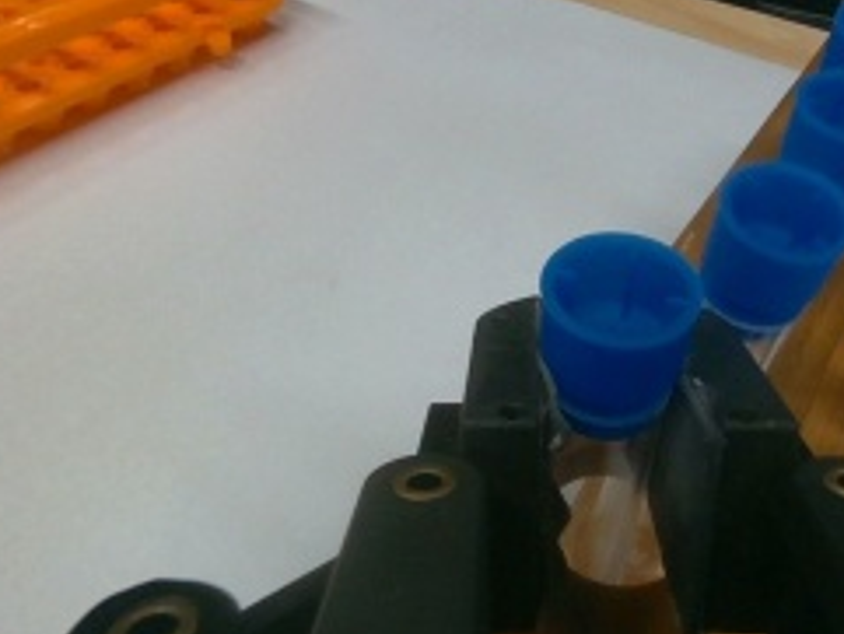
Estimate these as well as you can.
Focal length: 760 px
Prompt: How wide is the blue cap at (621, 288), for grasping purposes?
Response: 1.6 centimetres

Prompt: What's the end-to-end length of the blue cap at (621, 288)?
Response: 2.2 centimetres

